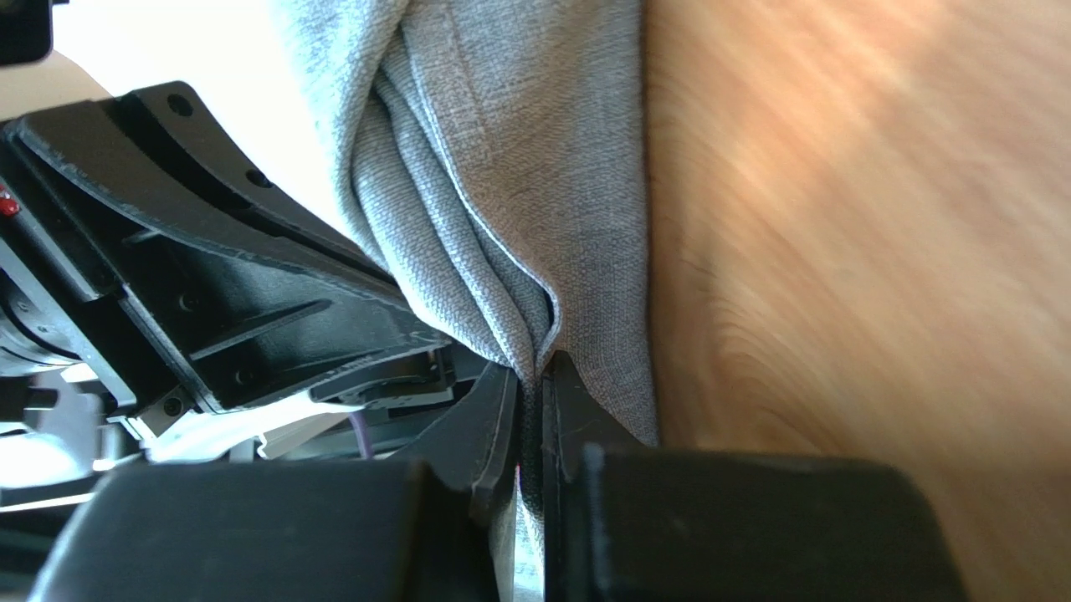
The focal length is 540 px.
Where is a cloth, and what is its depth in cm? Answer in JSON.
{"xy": [470, 94], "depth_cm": 11.4}
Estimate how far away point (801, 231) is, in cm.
8.1
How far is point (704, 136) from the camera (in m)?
0.106
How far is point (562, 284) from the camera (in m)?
0.129
